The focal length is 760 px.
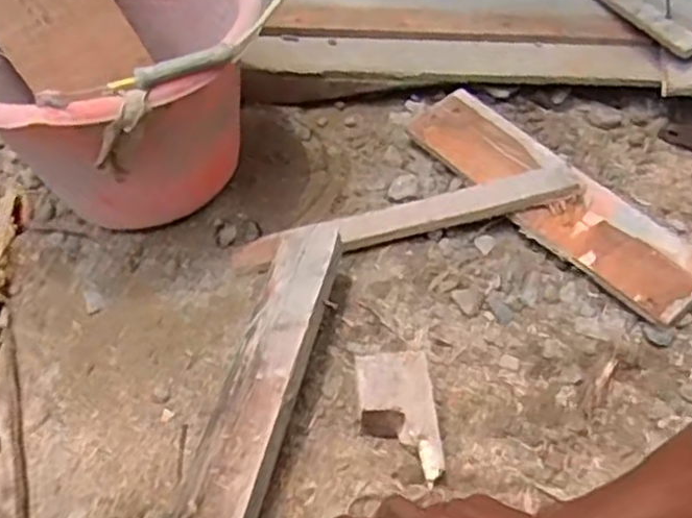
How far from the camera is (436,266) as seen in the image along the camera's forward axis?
2.386 ft

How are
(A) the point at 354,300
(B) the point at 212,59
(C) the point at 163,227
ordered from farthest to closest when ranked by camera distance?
(C) the point at 163,227, (A) the point at 354,300, (B) the point at 212,59

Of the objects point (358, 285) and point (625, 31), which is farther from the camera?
point (625, 31)

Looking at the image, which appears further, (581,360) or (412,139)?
(412,139)

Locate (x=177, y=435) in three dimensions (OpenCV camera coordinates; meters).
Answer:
(-0.137, 0.146, 0.661)

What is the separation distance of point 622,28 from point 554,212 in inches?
12.16

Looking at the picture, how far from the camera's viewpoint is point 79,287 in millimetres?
781

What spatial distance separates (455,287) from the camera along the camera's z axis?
2.341ft

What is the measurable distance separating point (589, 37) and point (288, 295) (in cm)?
51.3

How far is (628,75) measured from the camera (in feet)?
2.80

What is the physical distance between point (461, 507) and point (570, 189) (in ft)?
1.24

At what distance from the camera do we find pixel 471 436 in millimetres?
629

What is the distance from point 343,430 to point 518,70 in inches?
19.40

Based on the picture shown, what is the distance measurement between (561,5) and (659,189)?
278mm

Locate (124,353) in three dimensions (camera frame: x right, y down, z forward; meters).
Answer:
(-0.200, 0.085, 0.728)

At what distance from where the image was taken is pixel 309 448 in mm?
636

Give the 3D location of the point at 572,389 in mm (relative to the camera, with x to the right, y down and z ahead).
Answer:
(198, 112, 647)

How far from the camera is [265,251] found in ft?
2.48

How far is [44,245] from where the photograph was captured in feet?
2.73

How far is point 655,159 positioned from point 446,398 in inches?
15.18

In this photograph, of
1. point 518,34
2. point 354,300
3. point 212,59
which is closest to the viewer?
point 212,59

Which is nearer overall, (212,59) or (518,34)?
(212,59)

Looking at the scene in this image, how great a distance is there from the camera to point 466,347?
2.233 ft
